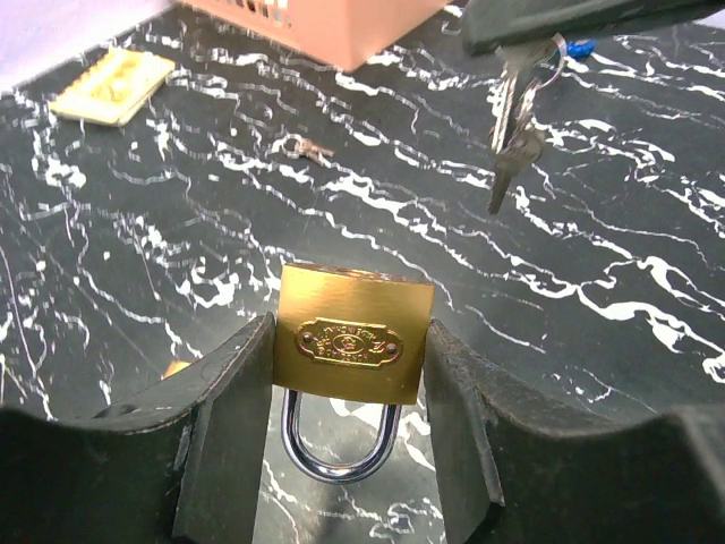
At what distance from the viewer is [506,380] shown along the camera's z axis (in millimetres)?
94

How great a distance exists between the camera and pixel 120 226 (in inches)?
13.47

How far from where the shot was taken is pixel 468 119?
1.278 feet

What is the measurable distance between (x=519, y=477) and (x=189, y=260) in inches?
11.66

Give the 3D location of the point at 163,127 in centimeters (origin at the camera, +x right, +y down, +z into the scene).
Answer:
(-17.7, -13.7, 41.0)

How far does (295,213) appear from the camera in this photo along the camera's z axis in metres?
0.338

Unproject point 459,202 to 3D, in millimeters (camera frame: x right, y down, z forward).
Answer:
(79, -55, 335)

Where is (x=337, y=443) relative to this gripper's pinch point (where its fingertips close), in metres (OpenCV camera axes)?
(-0.008, 0.073, 0.091)

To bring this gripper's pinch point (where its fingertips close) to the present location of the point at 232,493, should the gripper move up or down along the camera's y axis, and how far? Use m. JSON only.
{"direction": "down", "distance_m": 0.029}

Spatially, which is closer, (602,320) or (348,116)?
(602,320)

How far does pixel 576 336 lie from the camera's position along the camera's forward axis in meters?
0.267

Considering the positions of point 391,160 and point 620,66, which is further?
point 620,66

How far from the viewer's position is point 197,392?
0.085 metres

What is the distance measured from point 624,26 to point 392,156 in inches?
9.26

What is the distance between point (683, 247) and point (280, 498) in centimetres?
30.3

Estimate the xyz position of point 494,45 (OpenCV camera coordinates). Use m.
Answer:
(0.042, -0.069, 0.133)

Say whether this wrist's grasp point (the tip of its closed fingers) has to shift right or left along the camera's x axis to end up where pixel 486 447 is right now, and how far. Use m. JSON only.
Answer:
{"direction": "right", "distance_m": 0.025}

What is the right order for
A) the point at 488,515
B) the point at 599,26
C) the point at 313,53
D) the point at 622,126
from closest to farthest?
the point at 488,515, the point at 599,26, the point at 622,126, the point at 313,53

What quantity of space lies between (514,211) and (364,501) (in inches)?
8.74

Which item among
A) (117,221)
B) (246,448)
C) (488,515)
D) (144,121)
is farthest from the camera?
(144,121)

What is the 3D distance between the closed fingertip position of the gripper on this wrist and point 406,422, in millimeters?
118

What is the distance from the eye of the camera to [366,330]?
135 mm

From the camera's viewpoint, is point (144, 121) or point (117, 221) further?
point (144, 121)

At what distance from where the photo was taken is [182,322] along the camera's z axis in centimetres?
29.0

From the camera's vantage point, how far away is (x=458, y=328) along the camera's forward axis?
0.275 m

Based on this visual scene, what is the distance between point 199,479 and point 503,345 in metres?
0.223

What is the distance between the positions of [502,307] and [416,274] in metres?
0.059
